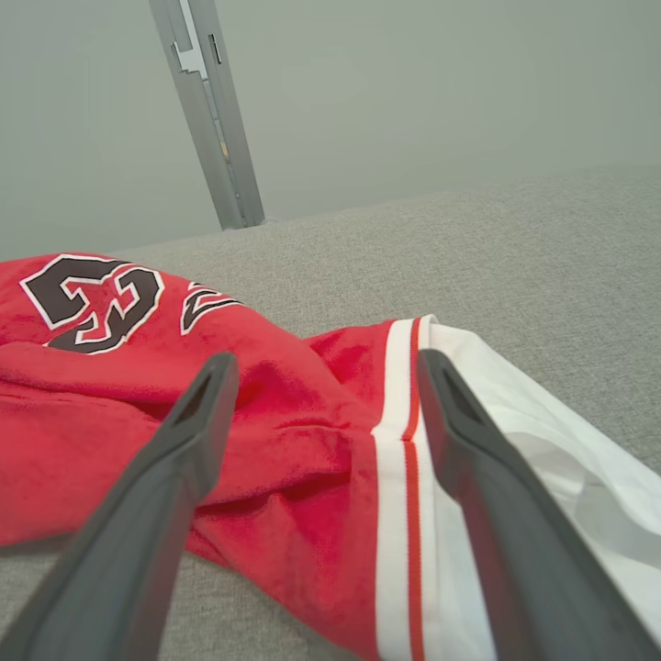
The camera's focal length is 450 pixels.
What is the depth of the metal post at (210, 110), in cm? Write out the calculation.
Real size ≈ 7.8 cm
Endpoints: (184, 117), (238, 104)
Apparent size = √((238 − 184)² + (117 − 104)²) = 56 px
Depth = focal length × real size / apparent size = 450 × 7.8 / 56 = 62.7 cm
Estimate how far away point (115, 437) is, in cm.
17.3
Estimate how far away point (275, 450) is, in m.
0.150
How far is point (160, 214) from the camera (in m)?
0.710
